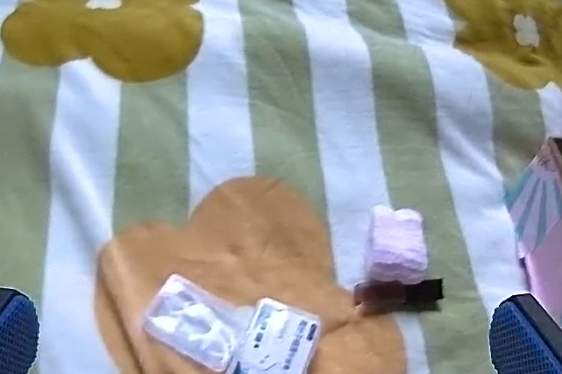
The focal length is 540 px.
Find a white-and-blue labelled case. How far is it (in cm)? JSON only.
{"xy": [273, 354], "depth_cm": 43.2}
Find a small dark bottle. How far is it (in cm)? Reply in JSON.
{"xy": [398, 295], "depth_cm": 48.1}
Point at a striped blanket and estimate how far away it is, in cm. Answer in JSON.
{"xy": [179, 133], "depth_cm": 54.8}
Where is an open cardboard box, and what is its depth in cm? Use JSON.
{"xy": [543, 221], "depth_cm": 49.3}
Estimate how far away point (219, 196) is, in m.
0.522
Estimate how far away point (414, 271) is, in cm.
47.5
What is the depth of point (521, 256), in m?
0.523
